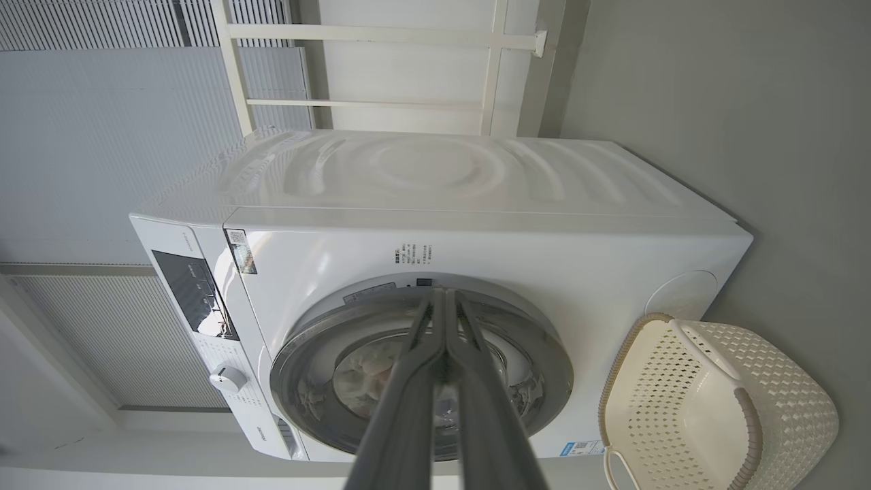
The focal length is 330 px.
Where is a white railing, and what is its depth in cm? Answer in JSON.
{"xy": [494, 39], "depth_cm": 98.2}
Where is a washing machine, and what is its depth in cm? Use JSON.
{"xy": [303, 239], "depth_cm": 38.4}
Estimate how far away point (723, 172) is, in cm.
48.6
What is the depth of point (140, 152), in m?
1.155
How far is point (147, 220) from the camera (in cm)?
36.8
